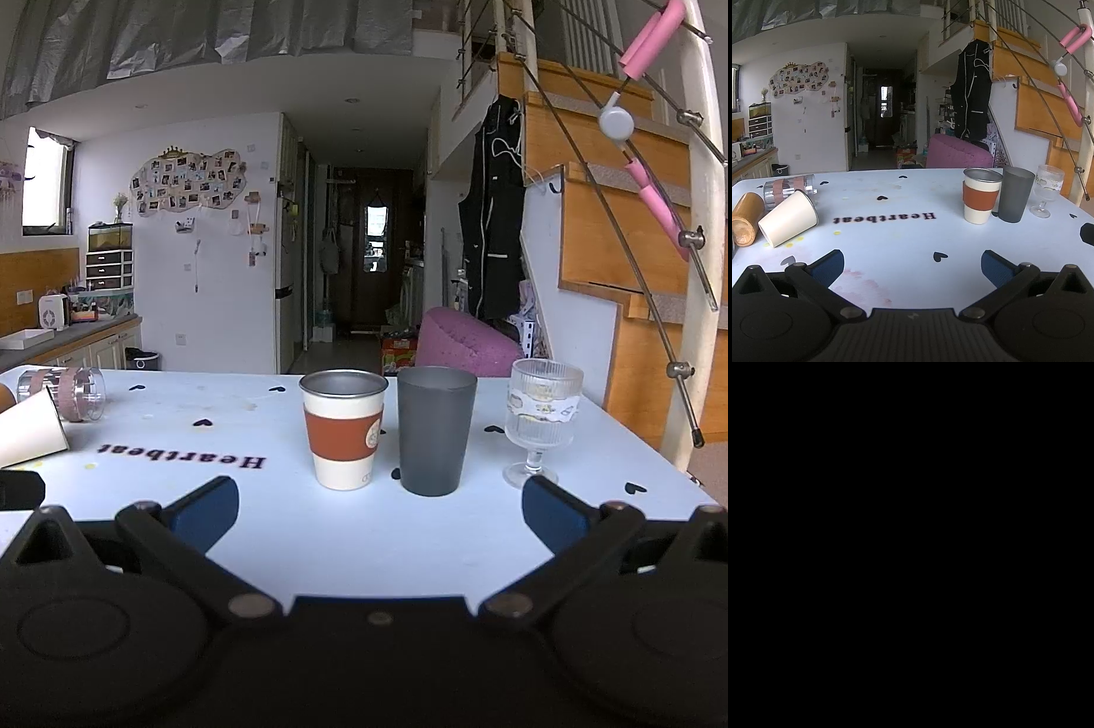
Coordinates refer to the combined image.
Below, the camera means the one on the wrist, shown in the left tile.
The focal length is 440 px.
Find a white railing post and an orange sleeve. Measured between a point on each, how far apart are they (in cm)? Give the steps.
White railing post: pixel (704, 197), depth ≈ 41.8 cm
Orange sleeve: pixel (343, 428), depth ≈ 39.2 cm
Offset in the image plane ≈ 52.2 cm
Depth offset = 41.8 − 39.2 = 2.6 cm
Straight-line distance = √(offset in the image plane² + depth offset²) = √(52.2² + 2.6²) = 52.3 cm
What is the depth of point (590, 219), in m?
0.78
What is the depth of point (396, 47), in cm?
171.1
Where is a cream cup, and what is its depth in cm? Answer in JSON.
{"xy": [25, 437], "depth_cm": 37.7}
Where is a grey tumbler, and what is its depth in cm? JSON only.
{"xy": [435, 431], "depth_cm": 39.1}
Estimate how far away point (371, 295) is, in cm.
489.8
